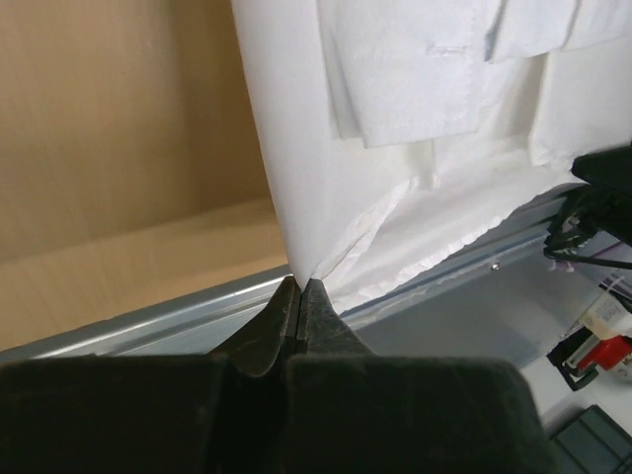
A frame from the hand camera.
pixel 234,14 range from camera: 0.108m
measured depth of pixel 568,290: 0.606m
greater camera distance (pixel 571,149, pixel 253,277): Pixel 571,149
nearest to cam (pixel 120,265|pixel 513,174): Pixel 120,265
